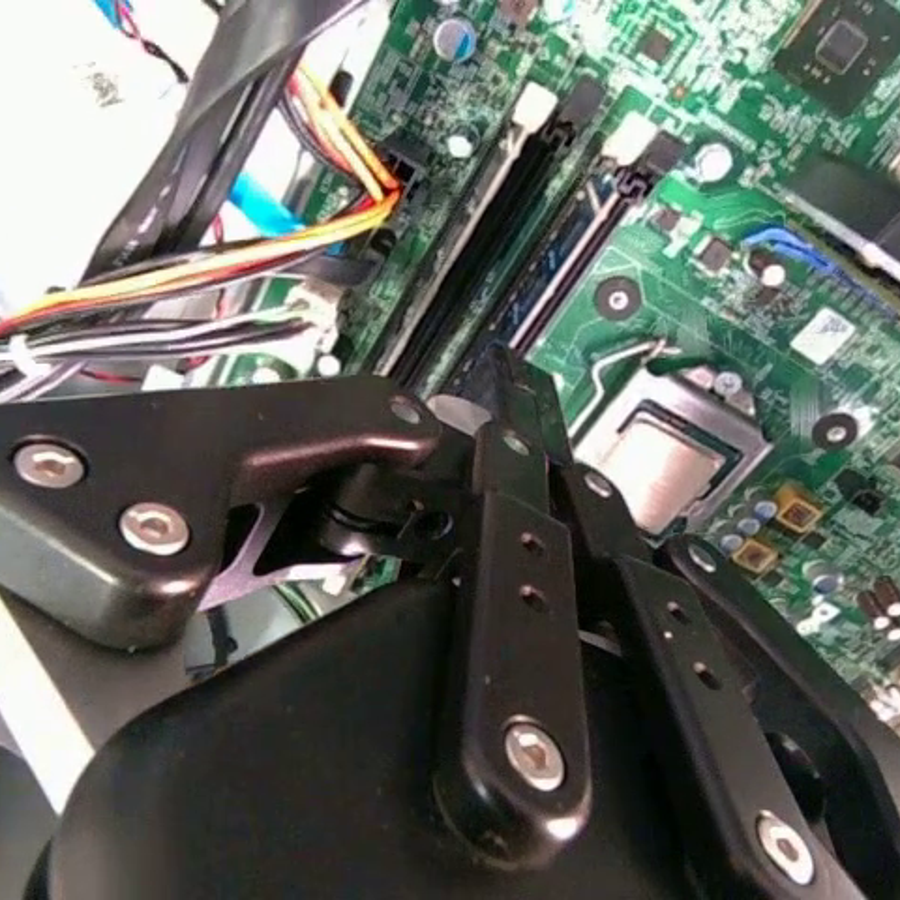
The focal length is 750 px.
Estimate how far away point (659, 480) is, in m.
0.213
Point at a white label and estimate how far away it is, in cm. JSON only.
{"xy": [827, 329], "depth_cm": 19.1}
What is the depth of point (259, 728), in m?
0.063
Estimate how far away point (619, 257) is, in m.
0.186
